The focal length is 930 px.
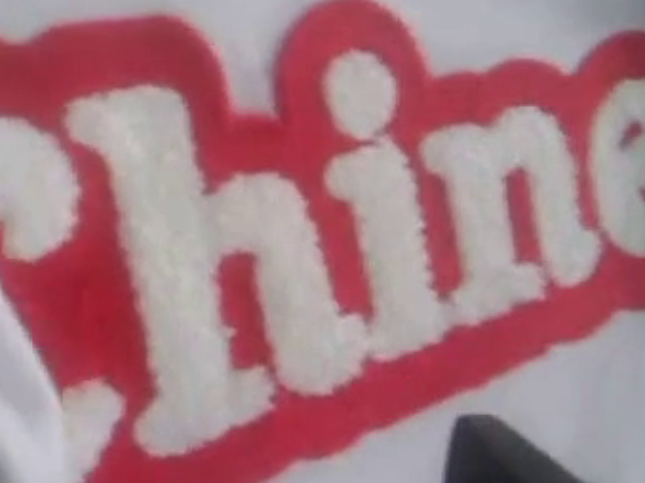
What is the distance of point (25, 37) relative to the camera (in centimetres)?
14.7

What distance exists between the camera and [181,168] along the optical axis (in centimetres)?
16.1

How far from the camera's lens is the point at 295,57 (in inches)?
6.98

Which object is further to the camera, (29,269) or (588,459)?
(588,459)

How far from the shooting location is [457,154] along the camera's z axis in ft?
0.653

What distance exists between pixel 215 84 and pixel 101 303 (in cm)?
4.5

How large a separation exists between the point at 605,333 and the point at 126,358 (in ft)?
0.391

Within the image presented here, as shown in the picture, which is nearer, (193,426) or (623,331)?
(193,426)

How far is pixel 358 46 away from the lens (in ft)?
0.611

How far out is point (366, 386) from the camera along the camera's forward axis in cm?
18.0

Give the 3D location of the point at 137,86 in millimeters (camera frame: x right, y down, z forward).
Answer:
(-31, -26, 158)

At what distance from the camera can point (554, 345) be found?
21.2 cm

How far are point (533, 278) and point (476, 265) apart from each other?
0.055ft

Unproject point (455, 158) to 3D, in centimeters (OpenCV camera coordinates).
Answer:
(2.7, -1.7, 19.9)

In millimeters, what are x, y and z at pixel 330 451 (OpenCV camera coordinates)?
(1, 39, 174)

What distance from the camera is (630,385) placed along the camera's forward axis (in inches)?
8.86

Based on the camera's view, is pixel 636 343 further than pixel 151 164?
Yes

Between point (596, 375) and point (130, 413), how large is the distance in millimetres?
115

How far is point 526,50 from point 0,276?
0.420ft

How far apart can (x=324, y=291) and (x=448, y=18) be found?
0.066 metres

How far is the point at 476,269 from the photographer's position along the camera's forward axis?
199 millimetres
